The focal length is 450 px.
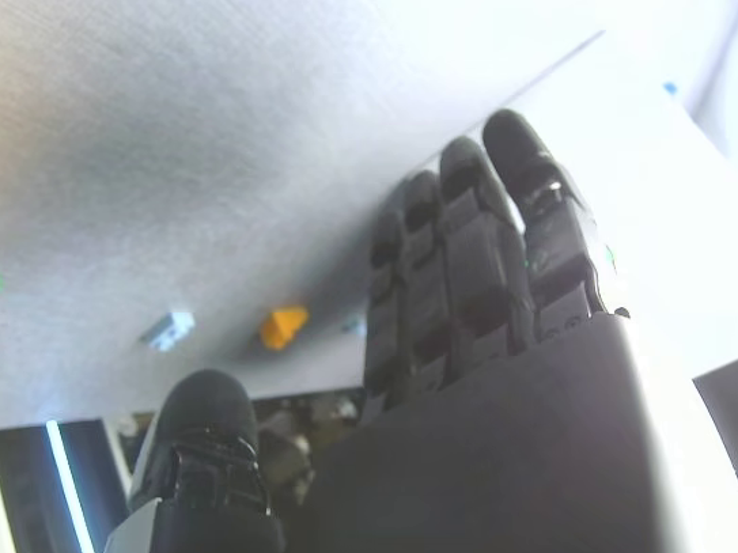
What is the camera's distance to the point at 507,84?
25.8cm

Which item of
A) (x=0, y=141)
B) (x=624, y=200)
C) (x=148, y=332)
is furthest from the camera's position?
(x=148, y=332)

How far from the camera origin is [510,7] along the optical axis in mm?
210

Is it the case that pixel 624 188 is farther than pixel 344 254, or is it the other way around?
pixel 344 254

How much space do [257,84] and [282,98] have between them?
0.013 meters

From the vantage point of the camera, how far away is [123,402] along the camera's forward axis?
0.399m

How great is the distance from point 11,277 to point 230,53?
148mm

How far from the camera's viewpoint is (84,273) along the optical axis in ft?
0.784

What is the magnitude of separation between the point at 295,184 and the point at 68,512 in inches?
21.14

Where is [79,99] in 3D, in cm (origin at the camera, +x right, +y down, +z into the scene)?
(-9.7, -5.9, 16.2)

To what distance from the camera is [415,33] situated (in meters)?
0.200

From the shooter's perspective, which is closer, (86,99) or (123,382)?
(86,99)

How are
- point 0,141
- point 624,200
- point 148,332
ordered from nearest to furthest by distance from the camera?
point 0,141
point 624,200
point 148,332

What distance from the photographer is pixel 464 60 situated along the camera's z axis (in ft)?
0.741

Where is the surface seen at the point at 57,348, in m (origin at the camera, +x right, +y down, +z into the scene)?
(-0.189, 0.045, 0.286)

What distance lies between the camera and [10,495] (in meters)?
0.502

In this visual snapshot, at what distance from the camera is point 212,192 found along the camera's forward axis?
0.229 metres

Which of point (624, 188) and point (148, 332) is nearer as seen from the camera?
point (624, 188)

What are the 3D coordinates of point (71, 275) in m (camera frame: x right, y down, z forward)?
(-0.148, 0.000, 0.236)

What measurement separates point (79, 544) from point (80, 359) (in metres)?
0.361

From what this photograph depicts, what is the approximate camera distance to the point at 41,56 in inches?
5.73

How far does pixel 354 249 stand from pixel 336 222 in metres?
0.049

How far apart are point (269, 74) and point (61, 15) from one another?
0.223 feet
